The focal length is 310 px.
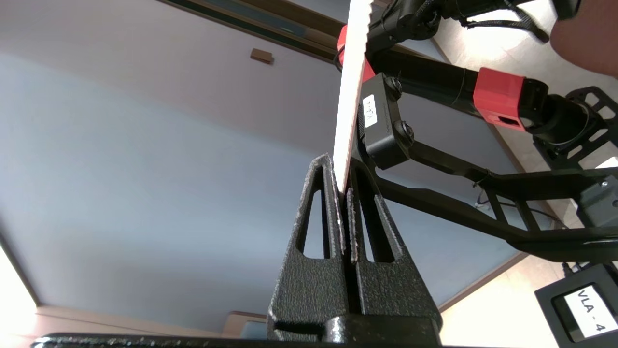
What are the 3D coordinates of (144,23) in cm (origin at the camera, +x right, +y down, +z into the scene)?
(-58.4, -52.6, 106.9)

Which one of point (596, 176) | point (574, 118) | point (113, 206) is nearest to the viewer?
point (596, 176)

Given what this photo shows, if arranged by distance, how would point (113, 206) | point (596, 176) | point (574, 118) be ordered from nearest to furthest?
point (596, 176) < point (574, 118) < point (113, 206)

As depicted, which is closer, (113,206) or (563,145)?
(563,145)

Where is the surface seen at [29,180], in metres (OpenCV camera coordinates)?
(-0.915, 0.015, 0.994)

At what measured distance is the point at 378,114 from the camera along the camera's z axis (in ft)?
0.758

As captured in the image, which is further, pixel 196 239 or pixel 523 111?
pixel 196 239

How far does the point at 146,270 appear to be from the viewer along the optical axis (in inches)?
53.63

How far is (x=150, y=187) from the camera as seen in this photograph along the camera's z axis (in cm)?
103.9

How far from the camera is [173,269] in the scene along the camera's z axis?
1.366m

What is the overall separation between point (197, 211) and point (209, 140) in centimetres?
32.6

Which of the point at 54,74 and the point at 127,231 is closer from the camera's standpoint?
the point at 54,74

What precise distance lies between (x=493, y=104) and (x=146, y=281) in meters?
1.516

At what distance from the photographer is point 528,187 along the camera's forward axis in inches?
13.34

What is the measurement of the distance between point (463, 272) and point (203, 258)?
3.850 ft

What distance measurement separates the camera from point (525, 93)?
555mm

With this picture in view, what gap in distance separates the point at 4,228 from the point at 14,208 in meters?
0.145

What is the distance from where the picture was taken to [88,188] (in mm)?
1028

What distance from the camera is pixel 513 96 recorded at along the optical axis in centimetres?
56.0

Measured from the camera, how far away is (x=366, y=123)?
9.22 inches

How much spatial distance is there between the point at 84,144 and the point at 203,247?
1.876 feet

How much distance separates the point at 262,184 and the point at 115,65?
1.832 feet

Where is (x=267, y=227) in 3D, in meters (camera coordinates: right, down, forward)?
(-0.170, 0.202, 1.199)
